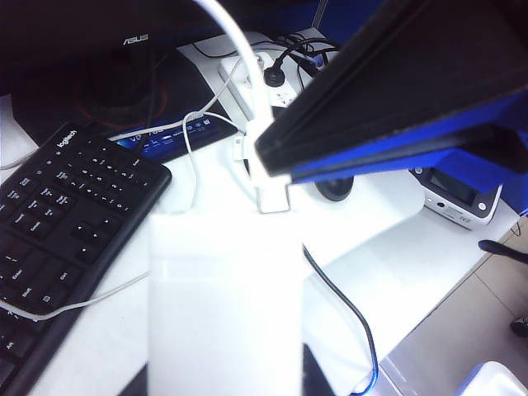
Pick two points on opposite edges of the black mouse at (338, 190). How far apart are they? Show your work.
True size ≈ 4.3 cm
Opposite edges: (321, 193), (351, 188)
Apparent size = √((351 - 321)² + (193 - 188)²) = 30 px
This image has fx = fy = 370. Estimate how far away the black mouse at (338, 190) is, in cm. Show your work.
Depth = focal length × true size / apparent size = 370 × 4.3 / 30 = 53.0 cm
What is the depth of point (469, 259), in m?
0.575
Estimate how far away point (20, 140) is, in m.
0.466
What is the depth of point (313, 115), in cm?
9.7
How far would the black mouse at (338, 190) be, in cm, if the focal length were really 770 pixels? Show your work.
Depth = focal length × true size / apparent size = 770 × 4.3 / 30 = 110.4 cm
